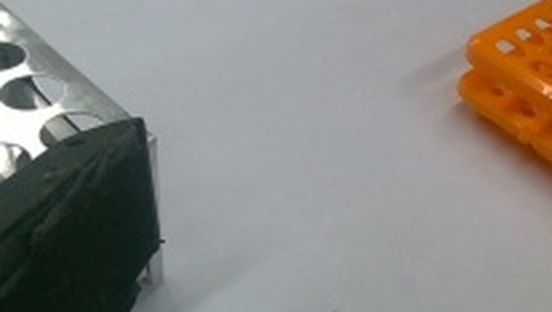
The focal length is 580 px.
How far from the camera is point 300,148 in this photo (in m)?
0.298

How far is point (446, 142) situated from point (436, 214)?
0.054 meters

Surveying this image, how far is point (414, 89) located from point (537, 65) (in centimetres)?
7.5

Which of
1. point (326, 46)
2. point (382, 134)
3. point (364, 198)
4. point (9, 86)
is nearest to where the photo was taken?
point (9, 86)

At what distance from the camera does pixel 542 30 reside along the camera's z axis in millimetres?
313

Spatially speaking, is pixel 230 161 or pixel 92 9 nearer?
pixel 230 161

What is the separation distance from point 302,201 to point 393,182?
0.048 m

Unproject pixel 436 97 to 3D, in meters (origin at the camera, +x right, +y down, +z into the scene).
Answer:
(0.097, -0.035, 0.339)

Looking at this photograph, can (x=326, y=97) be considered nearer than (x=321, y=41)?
Yes

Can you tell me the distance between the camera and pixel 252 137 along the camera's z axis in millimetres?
301

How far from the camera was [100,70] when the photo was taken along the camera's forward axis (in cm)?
32.8

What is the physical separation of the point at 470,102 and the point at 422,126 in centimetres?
3.0

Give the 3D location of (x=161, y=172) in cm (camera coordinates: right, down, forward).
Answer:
(-5.1, 0.7, 27.9)

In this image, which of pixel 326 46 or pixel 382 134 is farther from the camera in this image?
pixel 326 46

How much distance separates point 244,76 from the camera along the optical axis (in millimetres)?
336

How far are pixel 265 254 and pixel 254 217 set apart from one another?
20 mm

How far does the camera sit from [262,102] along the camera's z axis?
321 mm

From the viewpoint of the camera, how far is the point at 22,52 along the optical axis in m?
0.213

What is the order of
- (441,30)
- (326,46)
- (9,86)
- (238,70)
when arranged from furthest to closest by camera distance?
(441,30) → (326,46) → (238,70) → (9,86)

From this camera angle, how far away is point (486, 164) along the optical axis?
300mm

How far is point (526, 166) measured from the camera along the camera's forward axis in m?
0.299

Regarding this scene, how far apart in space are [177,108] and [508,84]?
0.566 feet

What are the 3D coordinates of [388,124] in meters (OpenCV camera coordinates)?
(0.063, -0.018, 0.316)
